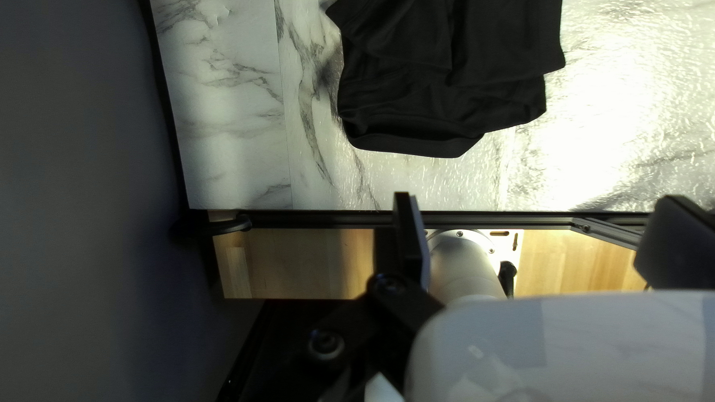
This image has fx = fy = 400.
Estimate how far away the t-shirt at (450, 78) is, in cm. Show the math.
Real size: about 24.9 cm
Endpoints: (340, 78), (543, 78)
Size in pixels = 543 - 340 = 203 px
Depth = focal length * real size / size in pixels = 400 * 24.9 / 203 = 49.1 cm
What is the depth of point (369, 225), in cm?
59.0
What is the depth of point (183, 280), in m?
0.63
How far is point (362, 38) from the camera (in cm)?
47.2
